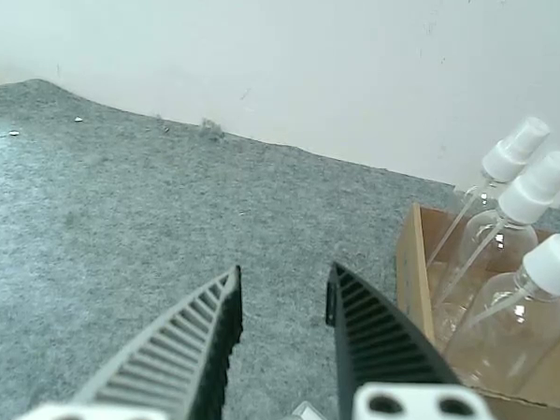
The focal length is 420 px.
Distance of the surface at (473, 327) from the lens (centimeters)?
I'd say 28.2 centimeters.
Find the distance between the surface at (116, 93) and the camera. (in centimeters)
The surface at (116, 93) sits about 62.8 centimeters away.
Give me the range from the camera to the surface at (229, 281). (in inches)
Depth: 4.6 inches.
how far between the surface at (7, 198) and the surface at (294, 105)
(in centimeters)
Straight line: 35.2 centimeters.
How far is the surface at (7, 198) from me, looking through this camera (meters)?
The surface at (7, 198) sits about 0.431 meters away.
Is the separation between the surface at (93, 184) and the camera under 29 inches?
Yes.
